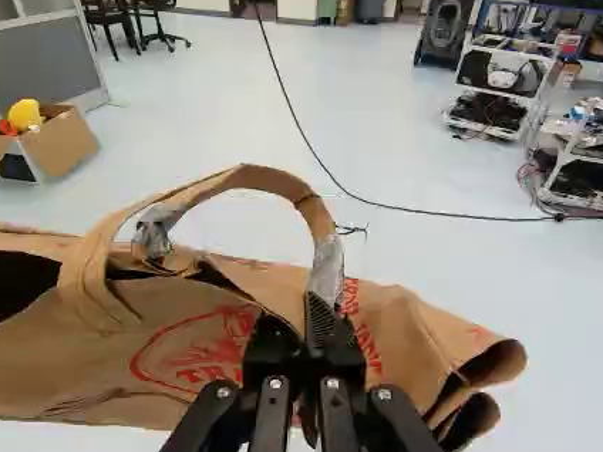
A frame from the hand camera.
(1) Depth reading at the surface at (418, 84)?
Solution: Around 11.9 ft.
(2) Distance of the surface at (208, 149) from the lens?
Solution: Around 7.4 ft.
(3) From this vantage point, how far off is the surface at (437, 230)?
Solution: Around 5.4 ft.
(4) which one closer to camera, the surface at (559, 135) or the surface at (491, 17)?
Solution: The surface at (559, 135).
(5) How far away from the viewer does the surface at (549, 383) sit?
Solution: Around 3.4 ft.
